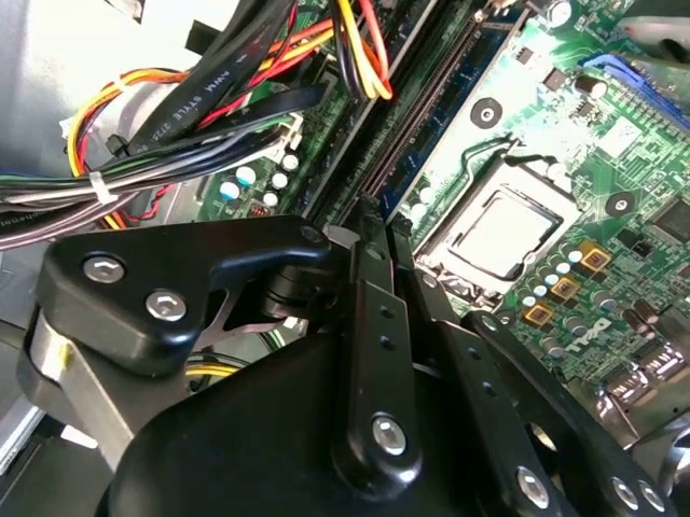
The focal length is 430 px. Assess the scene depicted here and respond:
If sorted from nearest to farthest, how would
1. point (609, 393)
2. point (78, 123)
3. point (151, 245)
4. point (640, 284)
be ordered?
point (151, 245), point (78, 123), point (640, 284), point (609, 393)

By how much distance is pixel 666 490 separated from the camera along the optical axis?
0.177 metres

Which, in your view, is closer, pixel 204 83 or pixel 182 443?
pixel 182 443

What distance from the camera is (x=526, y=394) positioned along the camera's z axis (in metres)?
0.101

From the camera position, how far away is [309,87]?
0.121 m

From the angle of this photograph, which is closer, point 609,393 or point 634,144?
point 634,144

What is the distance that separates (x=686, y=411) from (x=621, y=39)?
0.151 m

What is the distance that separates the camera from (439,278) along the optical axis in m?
0.197

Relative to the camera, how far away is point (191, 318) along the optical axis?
71 mm

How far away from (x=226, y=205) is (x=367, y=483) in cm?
14.3

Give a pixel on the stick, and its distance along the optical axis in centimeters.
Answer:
(440,108), 15.3 centimeters

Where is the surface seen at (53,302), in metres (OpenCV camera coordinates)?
(-0.046, 0.007, 0.067)

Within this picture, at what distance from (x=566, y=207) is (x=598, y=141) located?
0.028 meters

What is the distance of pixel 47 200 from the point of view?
0.104 m

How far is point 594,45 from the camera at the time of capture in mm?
147

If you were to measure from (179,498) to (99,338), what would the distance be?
30 millimetres

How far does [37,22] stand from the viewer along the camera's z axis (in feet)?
0.528

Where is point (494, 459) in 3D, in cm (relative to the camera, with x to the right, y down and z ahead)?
(2.4, 3.2, 6.6)
